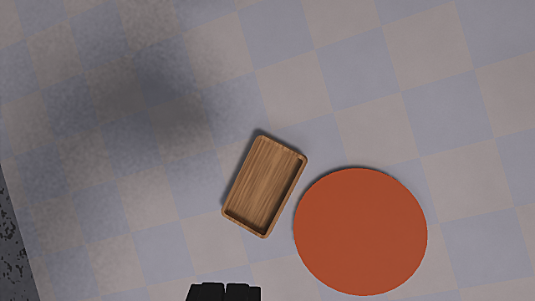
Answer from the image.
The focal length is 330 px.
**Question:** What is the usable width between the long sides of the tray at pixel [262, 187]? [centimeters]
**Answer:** approximately 3.5 cm

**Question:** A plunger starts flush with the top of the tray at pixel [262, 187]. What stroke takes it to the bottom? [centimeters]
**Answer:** approximately 0.8 cm

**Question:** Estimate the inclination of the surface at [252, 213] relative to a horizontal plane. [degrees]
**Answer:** approximately 0°

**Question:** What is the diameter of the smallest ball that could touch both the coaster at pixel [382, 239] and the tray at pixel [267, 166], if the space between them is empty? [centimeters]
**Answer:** approximately 0.8 cm

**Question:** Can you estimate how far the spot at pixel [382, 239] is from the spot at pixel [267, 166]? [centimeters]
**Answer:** approximately 9.3 cm

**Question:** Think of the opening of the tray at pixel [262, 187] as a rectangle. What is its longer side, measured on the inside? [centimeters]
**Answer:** approximately 6.1 cm

